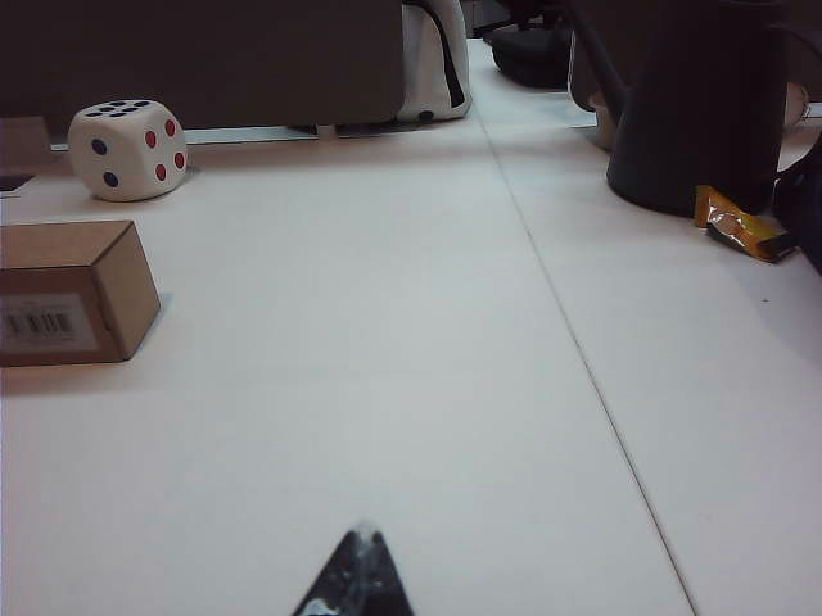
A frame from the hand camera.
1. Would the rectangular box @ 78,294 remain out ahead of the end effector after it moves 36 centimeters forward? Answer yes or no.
No.
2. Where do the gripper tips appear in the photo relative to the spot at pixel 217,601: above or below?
Above.
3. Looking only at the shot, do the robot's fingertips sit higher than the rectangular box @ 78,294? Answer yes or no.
No.
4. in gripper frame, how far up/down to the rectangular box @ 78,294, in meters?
0.090 meters down.
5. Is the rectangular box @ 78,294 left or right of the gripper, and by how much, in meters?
0.192 meters to the left.
